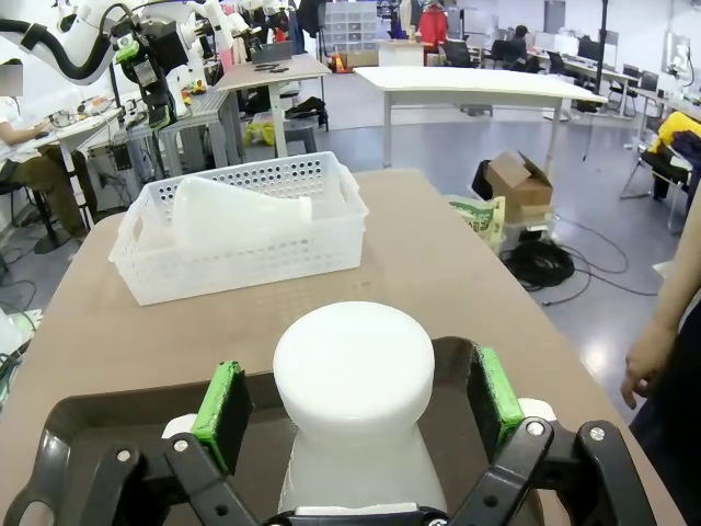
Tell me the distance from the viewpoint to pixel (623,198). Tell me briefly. Estimated at 8.0 feet.
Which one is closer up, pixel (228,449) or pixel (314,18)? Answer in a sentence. Pixel (228,449) sits closer.
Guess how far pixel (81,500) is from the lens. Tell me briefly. Looks like 0.7 feet.
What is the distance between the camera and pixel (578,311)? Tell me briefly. 5.1 feet or so.
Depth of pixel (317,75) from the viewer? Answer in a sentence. It's roughly 5.8 feet from the lens.
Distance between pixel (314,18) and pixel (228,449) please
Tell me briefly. ~12.4 feet
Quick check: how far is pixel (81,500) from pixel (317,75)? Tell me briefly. Approximately 6.3 feet.
